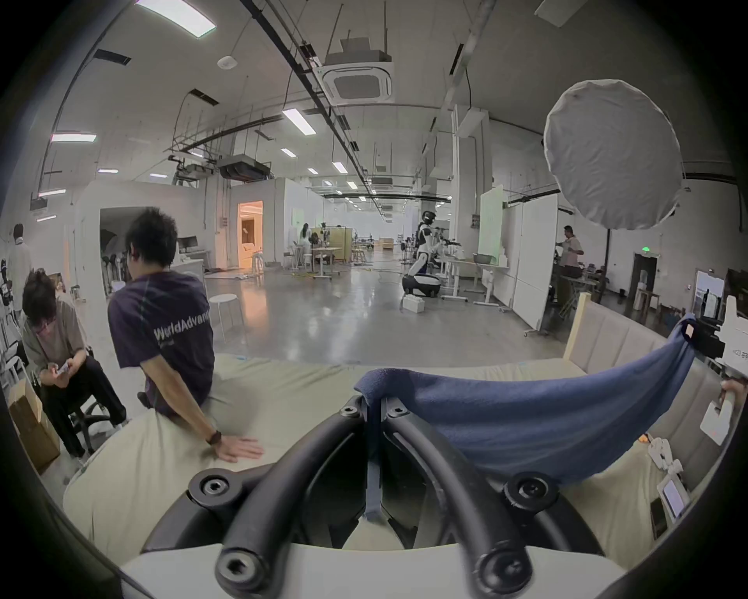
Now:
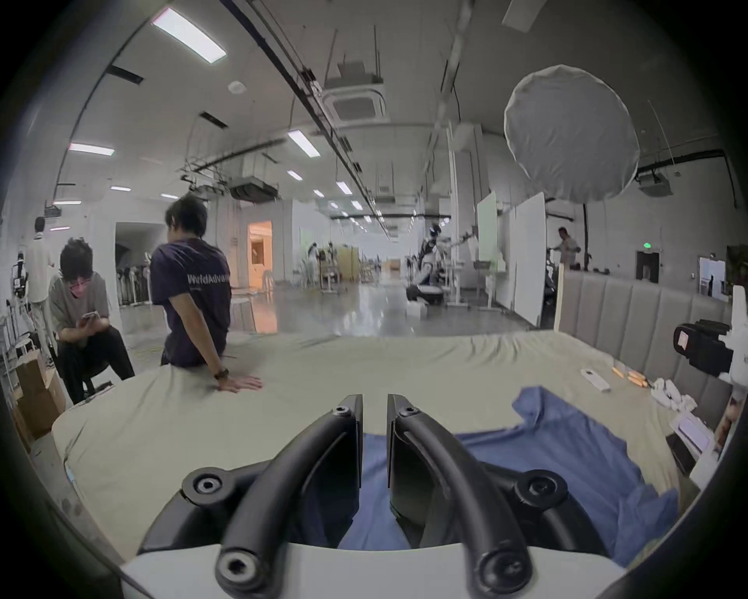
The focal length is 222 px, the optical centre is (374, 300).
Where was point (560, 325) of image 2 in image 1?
[571, 355]
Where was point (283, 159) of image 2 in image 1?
[277, 137]
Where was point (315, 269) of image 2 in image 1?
[307, 251]
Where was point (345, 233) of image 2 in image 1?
[338, 211]
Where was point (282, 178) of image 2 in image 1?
[275, 156]
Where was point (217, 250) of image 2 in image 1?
[189, 278]
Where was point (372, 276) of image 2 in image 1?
[365, 257]
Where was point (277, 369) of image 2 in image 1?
[275, 427]
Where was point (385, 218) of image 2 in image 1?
[380, 198]
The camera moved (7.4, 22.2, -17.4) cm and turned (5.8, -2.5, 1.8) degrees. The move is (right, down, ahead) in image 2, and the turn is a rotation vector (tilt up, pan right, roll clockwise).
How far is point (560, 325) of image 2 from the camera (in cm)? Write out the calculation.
Same point in image 1: (571, 355)
Lens distortion: too large to triangulate
Depth ≈ 98.4 cm
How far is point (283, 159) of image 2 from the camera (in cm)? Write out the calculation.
Same point in image 1: (277, 137)
Lens distortion: too large to triangulate
Depth ≈ 597.0 cm
